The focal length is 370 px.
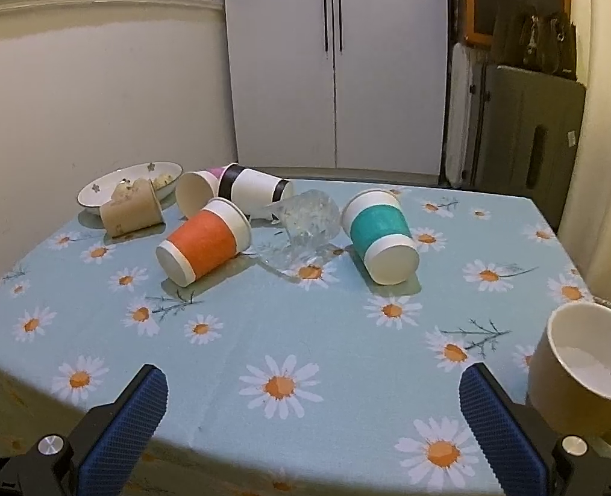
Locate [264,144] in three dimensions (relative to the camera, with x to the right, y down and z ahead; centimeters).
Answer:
(-20.7, -52.4, 180.7)

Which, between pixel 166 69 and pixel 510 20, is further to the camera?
pixel 166 69

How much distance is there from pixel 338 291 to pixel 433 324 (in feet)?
0.337

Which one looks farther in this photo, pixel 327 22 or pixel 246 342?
pixel 327 22

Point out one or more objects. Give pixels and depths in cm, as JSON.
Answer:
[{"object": "beige mug", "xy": [590, 368], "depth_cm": 22.9}]

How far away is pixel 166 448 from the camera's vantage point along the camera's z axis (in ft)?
0.764

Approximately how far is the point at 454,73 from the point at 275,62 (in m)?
0.815

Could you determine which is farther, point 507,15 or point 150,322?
point 507,15

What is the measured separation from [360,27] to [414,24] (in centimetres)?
24.2

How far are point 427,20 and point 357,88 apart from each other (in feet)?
1.519

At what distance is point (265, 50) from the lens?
155.4 cm

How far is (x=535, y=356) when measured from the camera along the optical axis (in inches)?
8.91

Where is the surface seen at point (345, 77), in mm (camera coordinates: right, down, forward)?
(179, -775, 1552)

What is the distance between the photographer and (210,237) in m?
0.385

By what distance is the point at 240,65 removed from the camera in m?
1.612

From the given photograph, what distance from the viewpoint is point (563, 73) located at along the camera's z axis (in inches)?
35.63

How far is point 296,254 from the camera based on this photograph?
1.438 feet

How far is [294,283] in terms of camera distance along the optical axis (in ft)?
1.288
